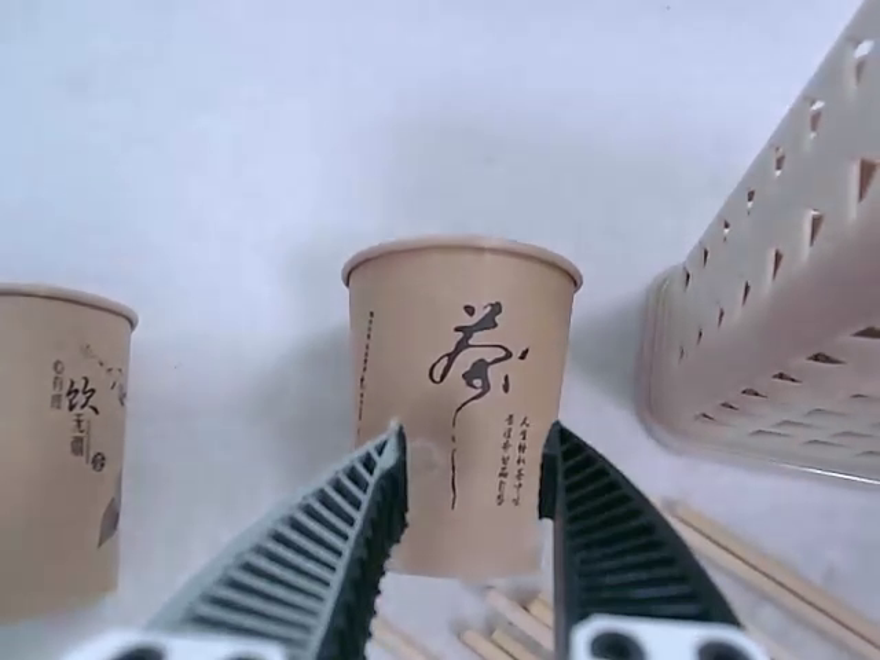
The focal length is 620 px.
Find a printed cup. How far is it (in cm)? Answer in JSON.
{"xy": [461, 399], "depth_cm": 15.4}
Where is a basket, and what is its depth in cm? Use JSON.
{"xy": [770, 330], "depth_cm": 13.5}
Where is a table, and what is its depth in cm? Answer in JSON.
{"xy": [413, 124], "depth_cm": 26.4}
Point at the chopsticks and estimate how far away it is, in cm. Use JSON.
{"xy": [741, 549], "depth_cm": 20.3}
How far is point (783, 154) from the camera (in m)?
0.14
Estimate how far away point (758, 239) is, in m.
0.15
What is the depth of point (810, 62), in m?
0.27
